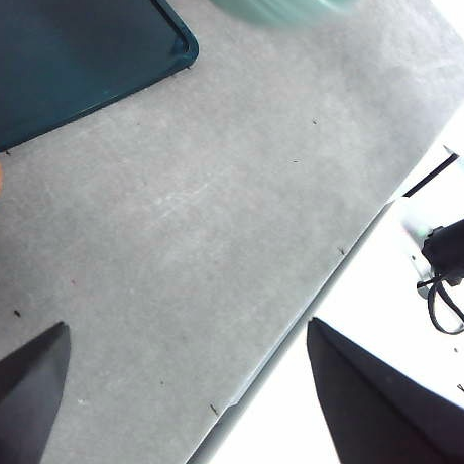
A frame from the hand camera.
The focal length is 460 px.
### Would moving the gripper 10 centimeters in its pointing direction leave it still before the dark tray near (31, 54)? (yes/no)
Yes.

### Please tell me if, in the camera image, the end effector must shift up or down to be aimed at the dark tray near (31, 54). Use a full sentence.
In the camera picture, the jaws need to travel toward the dark tray near (31, 54) by going up.

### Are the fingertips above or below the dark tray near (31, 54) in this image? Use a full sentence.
In the image, the fingertips are below the dark tray near (31, 54).

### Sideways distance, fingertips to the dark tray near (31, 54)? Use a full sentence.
The left-right offset of the dark tray near (31, 54) with respect to the end effector is 13.5 centimeters to the left.

